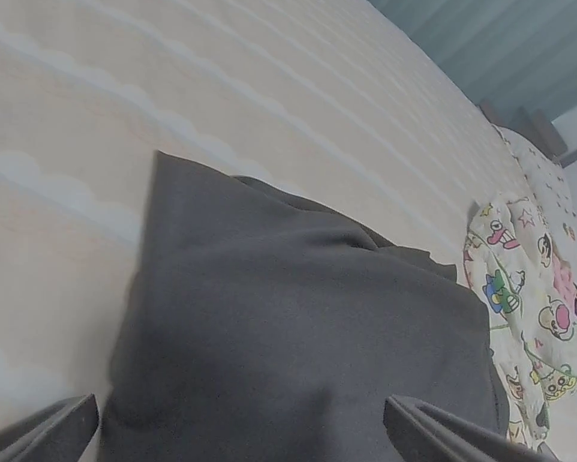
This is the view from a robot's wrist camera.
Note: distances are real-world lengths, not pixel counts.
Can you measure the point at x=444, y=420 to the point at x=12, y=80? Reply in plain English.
9.3 inches or so.
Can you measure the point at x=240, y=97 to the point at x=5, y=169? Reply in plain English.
6.6 inches or so.
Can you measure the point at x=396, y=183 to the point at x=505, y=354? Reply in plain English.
8.6 inches or so.
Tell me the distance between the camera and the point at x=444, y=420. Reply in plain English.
Depth: 2.9 inches.
